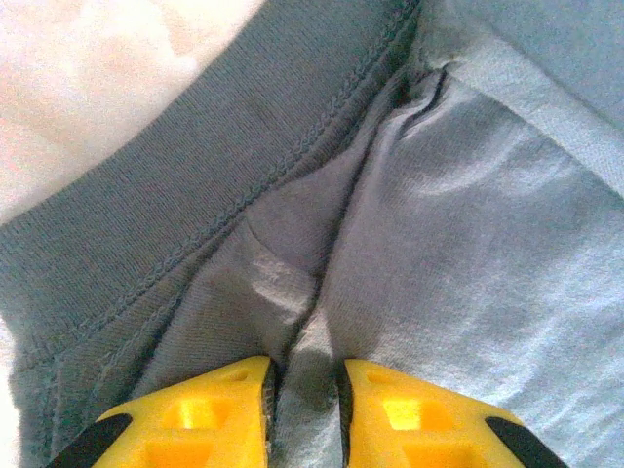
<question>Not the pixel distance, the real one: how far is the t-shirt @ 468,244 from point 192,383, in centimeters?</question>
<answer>The 3D distance between the t-shirt @ 468,244 and point 192,383 comes to 7.1 centimeters.</answer>
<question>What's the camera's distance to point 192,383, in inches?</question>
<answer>In this image, the depth of point 192,383 is roughly 3.0 inches.</answer>
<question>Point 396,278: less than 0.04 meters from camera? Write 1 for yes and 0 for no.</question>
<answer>0</answer>
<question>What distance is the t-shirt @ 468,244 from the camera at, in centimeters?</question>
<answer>The t-shirt @ 468,244 is at a depth of 9.4 centimeters.</answer>
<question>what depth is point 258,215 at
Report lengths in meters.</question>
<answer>Point 258,215 appears at a camera distance of 0.085 meters.</answer>
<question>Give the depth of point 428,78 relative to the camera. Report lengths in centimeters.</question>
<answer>In camera coordinates, point 428,78 has a depth of 8.1 centimeters.</answer>
